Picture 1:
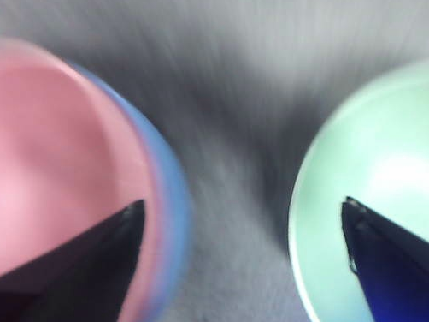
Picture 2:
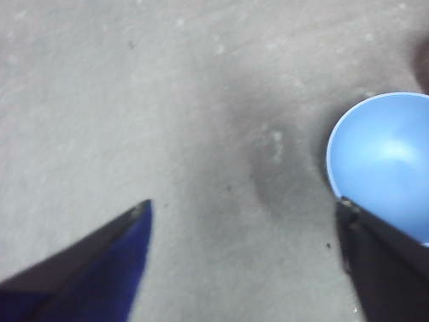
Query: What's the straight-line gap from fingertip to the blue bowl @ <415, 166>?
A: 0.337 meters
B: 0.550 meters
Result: A
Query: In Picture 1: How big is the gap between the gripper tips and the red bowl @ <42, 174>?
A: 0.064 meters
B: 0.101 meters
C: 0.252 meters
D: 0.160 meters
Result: D
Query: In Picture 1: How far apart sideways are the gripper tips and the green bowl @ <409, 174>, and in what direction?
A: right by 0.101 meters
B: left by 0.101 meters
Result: A
